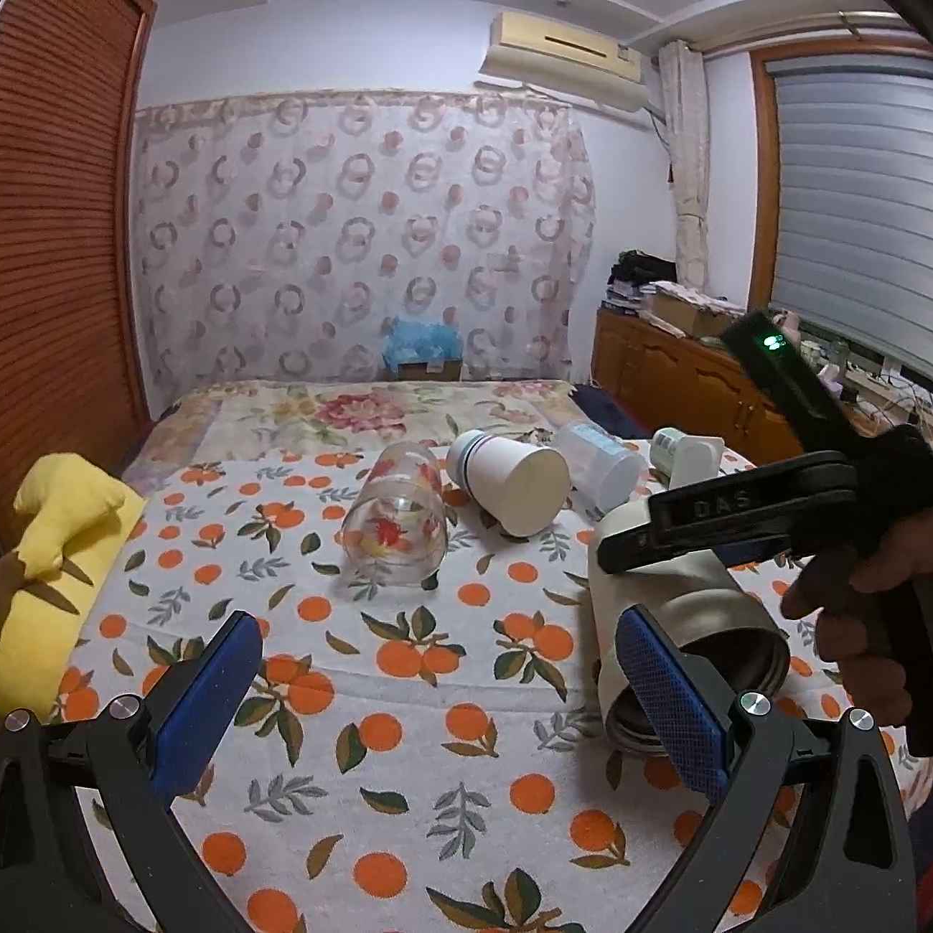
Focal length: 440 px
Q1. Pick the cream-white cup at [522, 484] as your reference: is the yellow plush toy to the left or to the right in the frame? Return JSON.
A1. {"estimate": "left"}

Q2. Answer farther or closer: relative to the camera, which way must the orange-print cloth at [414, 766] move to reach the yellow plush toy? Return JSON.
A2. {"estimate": "farther"}

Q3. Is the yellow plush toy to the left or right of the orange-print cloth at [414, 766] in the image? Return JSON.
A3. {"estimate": "left"}

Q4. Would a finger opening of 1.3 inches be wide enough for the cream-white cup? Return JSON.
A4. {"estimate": false}

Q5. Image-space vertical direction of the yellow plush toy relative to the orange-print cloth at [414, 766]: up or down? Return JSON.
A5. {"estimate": "up"}

